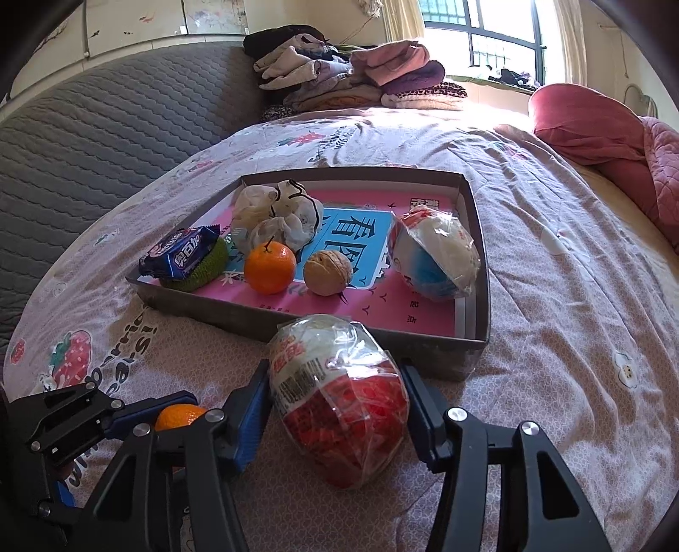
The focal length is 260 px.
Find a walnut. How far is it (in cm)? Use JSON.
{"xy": [328, 273], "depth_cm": 16.1}
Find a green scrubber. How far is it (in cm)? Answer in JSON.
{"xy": [208, 268], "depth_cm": 20.5}
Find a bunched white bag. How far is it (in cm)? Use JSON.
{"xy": [276, 217], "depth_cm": 21.3}
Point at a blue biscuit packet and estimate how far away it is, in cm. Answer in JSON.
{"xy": [180, 252], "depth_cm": 18.1}
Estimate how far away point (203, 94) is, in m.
0.727
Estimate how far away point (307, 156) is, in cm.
41.8
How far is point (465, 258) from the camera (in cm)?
12.8
